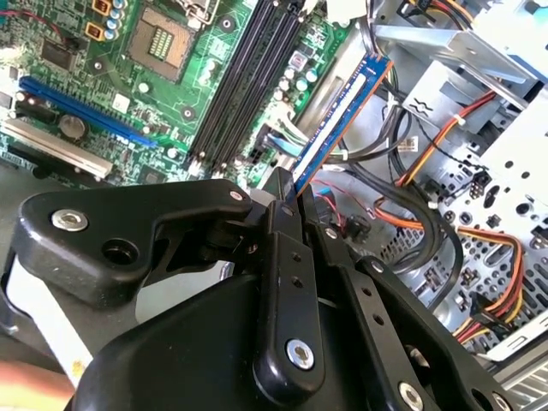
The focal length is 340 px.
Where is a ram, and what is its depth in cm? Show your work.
Pixel: (338, 120)
Endpoints: (294, 186), (378, 54)
Apparent size = √((378 - 294)² + (186 - 54)²) = 156 px
Real size ≈ 6.2 cm
Depth = focal length · real size / apparent size = 340 · 6.2 / 156 = 13.5 cm
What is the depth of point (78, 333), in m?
0.06
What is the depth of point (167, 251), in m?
0.09
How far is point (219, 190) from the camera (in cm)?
11.0
